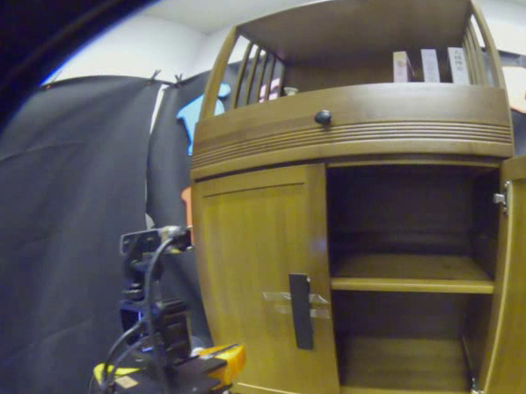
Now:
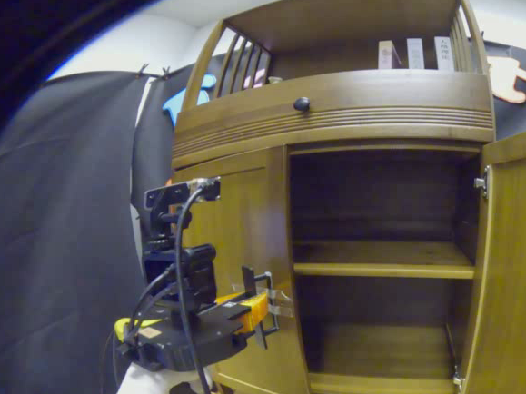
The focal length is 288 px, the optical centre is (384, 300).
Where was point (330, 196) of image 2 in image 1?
[349, 209]
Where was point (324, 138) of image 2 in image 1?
[347, 152]
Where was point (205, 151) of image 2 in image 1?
[225, 162]
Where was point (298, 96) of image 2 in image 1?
[318, 109]
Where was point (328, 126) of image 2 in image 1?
[350, 140]
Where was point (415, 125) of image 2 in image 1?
[436, 140]
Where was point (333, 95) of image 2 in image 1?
[353, 109]
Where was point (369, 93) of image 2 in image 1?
[389, 107]
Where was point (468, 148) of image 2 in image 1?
[488, 163]
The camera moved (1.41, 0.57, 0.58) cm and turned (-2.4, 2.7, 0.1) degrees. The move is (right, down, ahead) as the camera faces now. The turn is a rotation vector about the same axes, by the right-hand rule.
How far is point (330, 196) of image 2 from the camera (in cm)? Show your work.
Same point in image 1: (349, 209)
Lens distortion: too large to triangulate
Estimated depth ~ 70.3 cm
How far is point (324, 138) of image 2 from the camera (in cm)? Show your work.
Same point in image 1: (347, 152)
Lens distortion: too large to triangulate
Estimated depth ~ 35.6 cm
